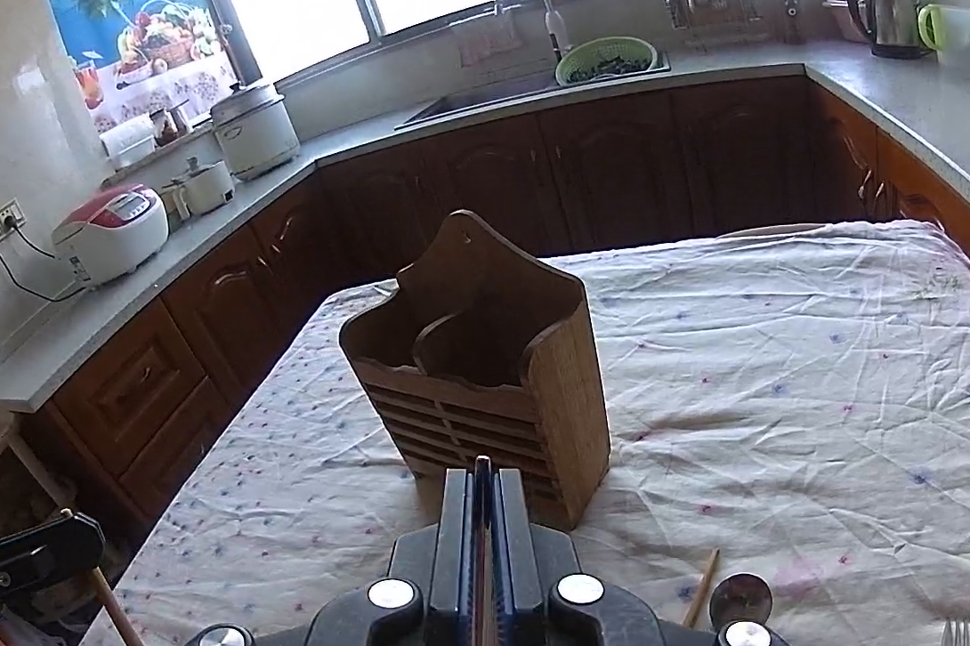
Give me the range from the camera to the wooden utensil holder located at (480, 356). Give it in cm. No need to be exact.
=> approximately 33 centimeters
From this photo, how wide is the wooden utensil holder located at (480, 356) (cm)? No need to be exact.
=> approximately 18 centimeters
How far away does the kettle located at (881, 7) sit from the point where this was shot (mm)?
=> approximately 888 millimeters
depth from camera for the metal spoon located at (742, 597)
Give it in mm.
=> approximately 243 millimeters
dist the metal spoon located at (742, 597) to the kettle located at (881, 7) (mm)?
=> approximately 1458 millimeters
